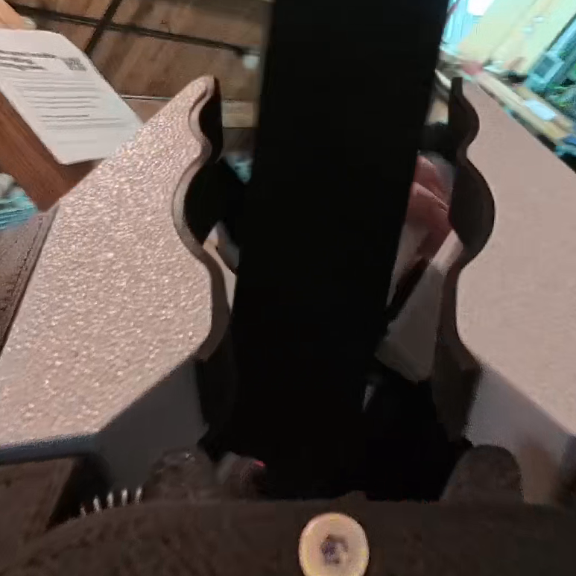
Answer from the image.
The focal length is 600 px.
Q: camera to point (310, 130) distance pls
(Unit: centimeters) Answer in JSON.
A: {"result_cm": 15.9}
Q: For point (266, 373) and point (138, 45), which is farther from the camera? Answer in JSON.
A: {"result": "point (138, 45)"}
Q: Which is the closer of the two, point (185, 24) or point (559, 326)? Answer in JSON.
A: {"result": "point (559, 326)"}
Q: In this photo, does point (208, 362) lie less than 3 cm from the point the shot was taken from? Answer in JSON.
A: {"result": false}
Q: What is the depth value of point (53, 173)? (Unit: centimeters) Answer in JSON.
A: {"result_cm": 115.3}
